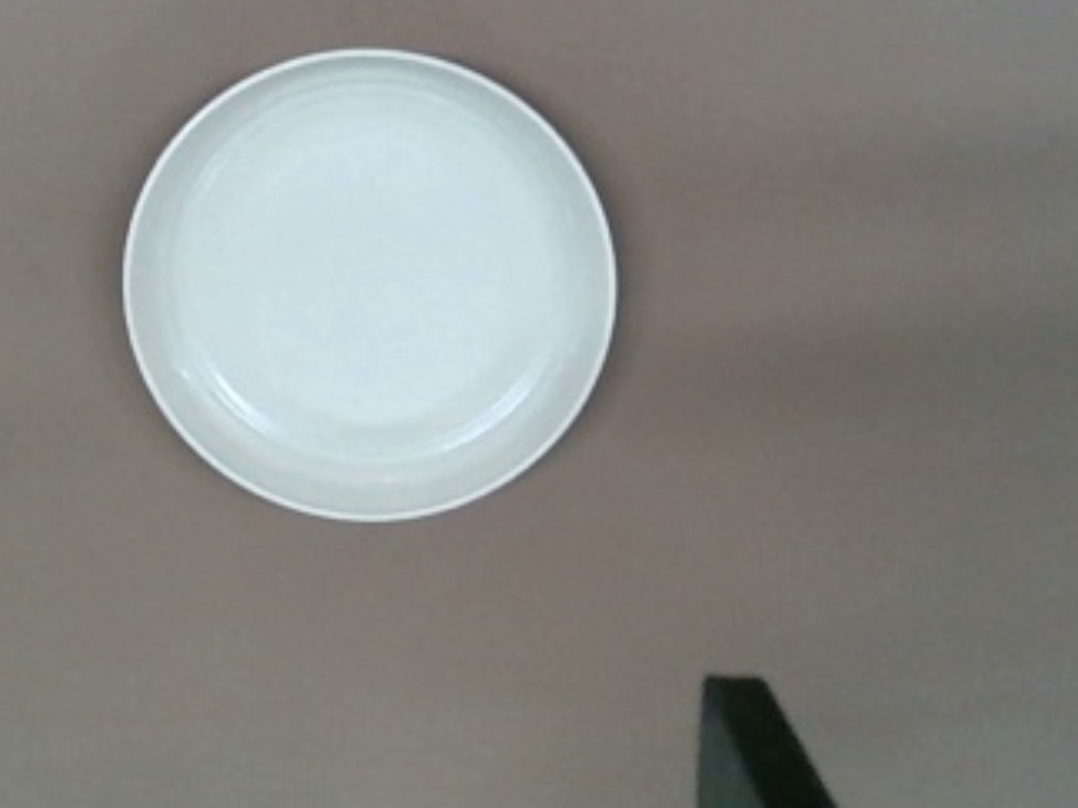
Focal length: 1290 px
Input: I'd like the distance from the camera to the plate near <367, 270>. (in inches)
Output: 21.2 in.
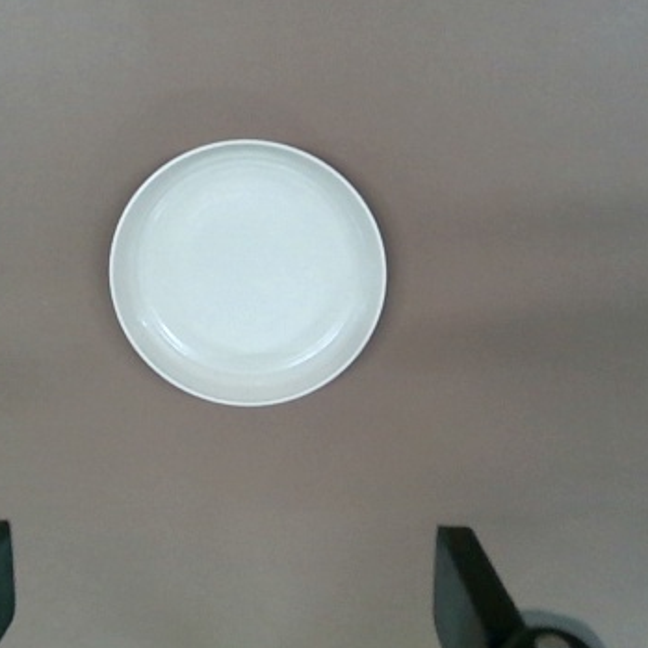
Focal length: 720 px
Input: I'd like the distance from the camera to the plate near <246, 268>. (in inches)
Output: 21.0 in.
